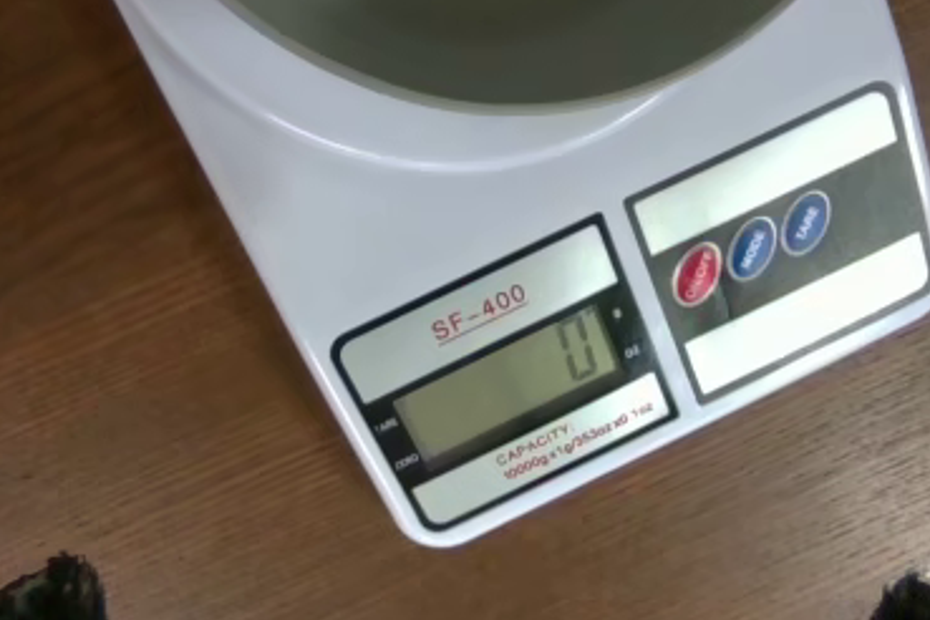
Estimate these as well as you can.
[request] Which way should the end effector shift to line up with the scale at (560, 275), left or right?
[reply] Right
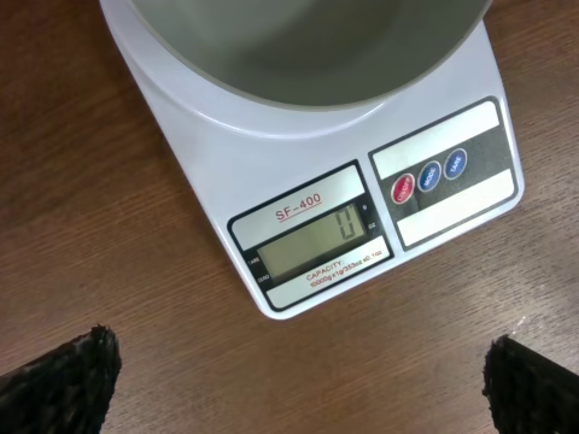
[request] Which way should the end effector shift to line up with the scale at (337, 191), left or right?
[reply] Right
